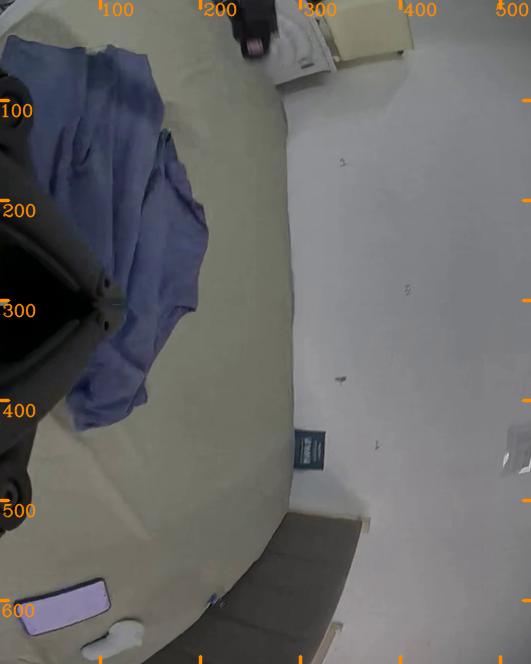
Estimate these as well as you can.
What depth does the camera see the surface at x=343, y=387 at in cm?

109.3

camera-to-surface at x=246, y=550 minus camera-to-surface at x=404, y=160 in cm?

-35.9

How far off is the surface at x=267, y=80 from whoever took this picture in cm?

98.7

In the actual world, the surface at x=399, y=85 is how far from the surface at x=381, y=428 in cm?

168.6

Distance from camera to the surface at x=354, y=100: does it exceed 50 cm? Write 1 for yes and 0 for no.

1

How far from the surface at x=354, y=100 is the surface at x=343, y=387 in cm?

144.7

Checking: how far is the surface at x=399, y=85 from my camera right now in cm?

98.8

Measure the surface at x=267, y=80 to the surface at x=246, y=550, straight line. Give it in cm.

185.7

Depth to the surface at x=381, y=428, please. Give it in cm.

101.7

